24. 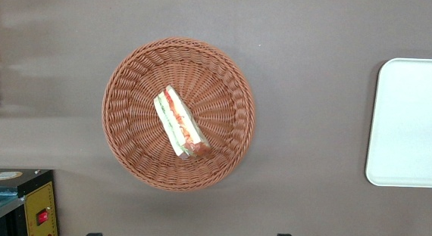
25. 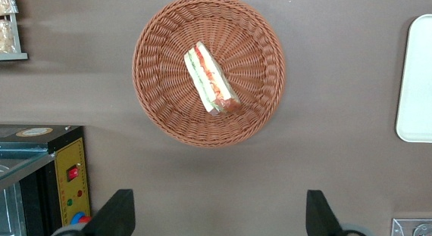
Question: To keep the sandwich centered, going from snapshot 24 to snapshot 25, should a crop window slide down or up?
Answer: up

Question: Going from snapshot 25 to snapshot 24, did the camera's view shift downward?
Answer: no

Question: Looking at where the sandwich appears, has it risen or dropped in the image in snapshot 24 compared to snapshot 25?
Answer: dropped

